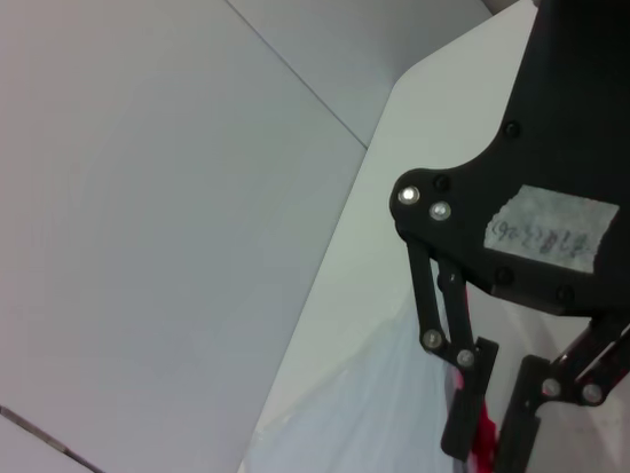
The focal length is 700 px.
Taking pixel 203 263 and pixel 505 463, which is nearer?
pixel 505 463

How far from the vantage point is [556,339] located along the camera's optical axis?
0.348 meters

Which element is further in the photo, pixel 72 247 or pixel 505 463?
pixel 72 247

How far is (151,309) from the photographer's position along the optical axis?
0.469 metres

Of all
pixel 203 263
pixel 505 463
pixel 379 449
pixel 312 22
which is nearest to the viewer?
pixel 505 463

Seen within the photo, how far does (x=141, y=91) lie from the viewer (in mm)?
523

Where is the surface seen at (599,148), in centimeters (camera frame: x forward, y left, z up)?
(16.8, -6.7, 2.1)

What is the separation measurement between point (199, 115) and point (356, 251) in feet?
0.549

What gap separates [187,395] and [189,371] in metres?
0.016

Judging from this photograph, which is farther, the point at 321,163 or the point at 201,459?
the point at 321,163

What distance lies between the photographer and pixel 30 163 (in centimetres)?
44.2

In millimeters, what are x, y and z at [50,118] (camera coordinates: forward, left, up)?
(463, 176, 79)

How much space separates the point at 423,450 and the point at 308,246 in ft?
0.856

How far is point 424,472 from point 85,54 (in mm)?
362

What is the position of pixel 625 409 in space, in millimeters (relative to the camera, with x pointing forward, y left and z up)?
(294, -127, -71)

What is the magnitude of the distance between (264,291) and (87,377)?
161mm

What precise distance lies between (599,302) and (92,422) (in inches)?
13.13

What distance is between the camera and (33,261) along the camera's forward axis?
423 millimetres

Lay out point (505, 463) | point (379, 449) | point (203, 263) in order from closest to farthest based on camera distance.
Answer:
1. point (505, 463)
2. point (379, 449)
3. point (203, 263)

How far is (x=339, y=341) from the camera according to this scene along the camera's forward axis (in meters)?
0.491

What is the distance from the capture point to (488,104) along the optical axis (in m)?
0.577

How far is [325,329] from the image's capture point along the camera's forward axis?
517 millimetres

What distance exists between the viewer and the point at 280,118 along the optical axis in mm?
620
